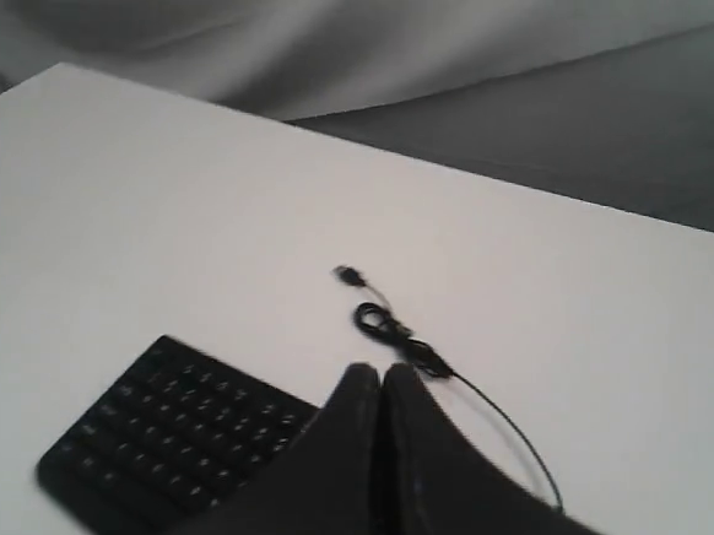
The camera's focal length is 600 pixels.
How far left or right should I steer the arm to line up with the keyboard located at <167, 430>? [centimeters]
Estimate: 15.8 cm left.

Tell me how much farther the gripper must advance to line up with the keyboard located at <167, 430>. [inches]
Approximately 11.8 in.

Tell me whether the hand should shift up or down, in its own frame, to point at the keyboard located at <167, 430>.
Go down.

